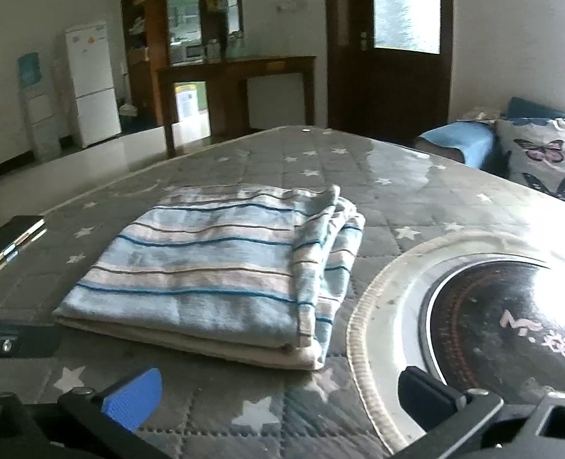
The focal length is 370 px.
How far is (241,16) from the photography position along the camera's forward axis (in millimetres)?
2612

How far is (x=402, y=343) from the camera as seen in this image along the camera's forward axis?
0.23 meters

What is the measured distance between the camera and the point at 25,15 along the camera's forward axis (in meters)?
2.97

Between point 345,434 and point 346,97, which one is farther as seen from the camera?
point 346,97

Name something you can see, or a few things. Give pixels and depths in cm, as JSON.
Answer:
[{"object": "round inset cooktop", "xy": [546, 338], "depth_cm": 21.8}]

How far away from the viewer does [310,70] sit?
93.99 inches

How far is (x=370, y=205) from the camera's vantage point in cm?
41.3

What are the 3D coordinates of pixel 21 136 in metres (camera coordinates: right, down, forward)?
(-3.064, -1.226, 3.483)

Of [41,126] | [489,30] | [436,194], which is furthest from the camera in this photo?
[41,126]

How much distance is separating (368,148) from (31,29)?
14.962 feet

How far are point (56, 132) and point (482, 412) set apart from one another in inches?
184.96

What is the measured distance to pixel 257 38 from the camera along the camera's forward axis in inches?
102.07

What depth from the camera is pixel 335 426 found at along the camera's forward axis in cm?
17.3

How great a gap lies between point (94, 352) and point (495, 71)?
2.06 metres

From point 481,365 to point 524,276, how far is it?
0.437 ft

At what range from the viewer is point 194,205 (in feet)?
1.23

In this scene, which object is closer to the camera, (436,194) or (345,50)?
(436,194)

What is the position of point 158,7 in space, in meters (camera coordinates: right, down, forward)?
(-1.470, -2.760, 3.707)
